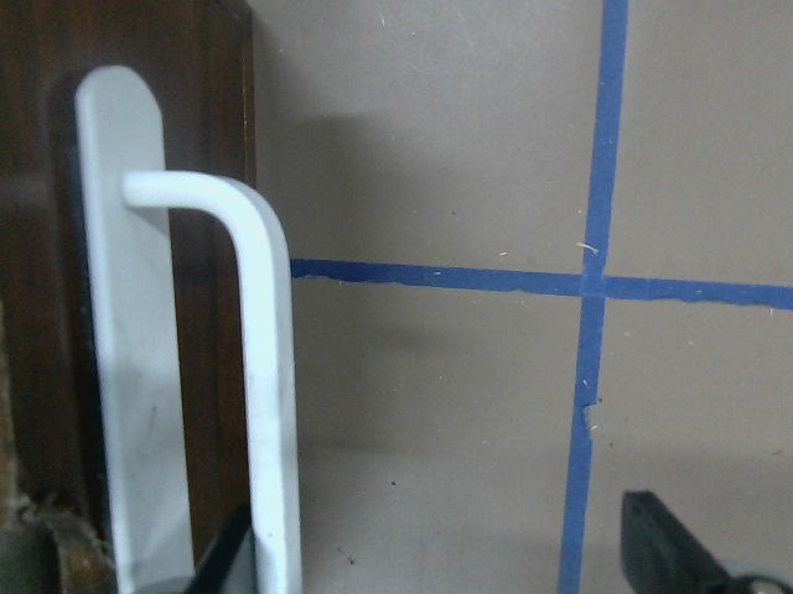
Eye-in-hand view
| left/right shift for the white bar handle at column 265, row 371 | left 4.3 cm |
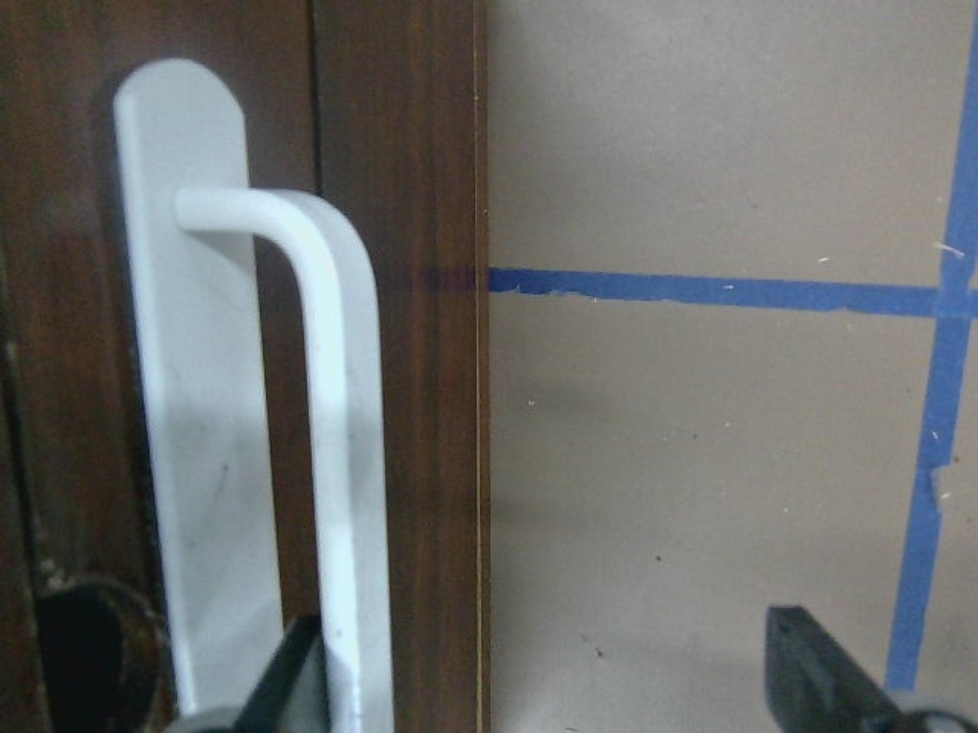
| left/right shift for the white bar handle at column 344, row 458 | left 3.7 cm |
